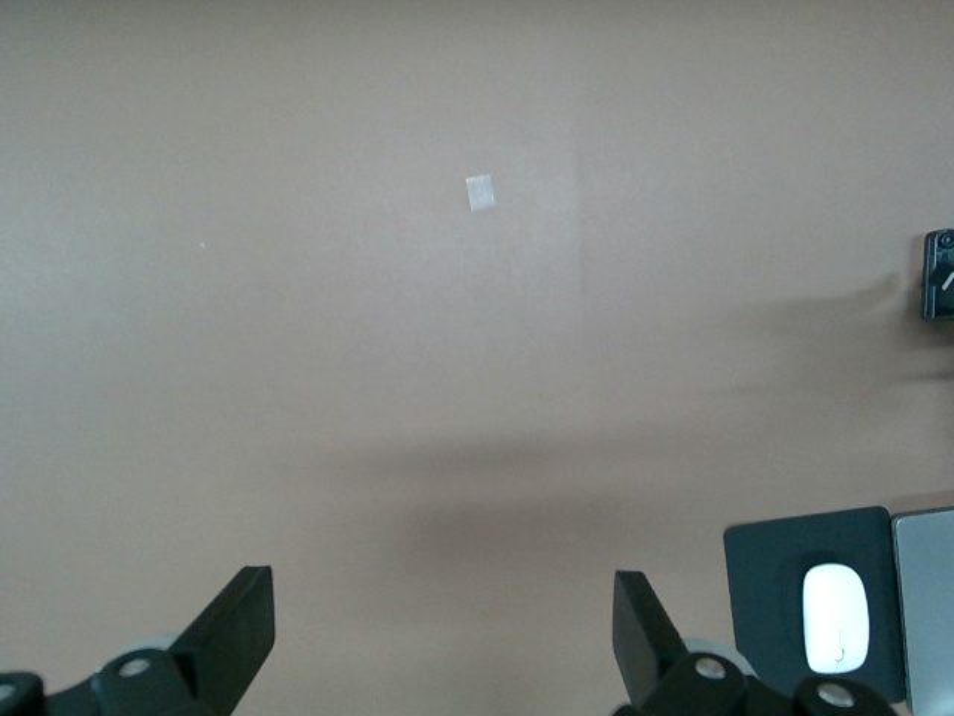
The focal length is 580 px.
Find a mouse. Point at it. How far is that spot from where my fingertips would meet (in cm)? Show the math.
Where the fingertips would meet: at (445, 583), depth ≈ 16.4 cm
Mouse: at (832, 588), depth ≈ 55.9 cm
Ahead = object depth - fingertip depth = 55.9 - 16.4 = 39.5 cm
Right of the fingertips ≈ 35.3 cm
Down from the fingertips ≈ 15.6 cm
Straight-line distance = sqrt(ahead^2 + right^2 + down^2) = sqrt(39.5^2 + 35.3^2 + 15.6^2) = 55.2 cm
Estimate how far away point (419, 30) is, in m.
0.54
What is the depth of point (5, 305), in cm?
58.0
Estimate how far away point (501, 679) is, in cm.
59.6
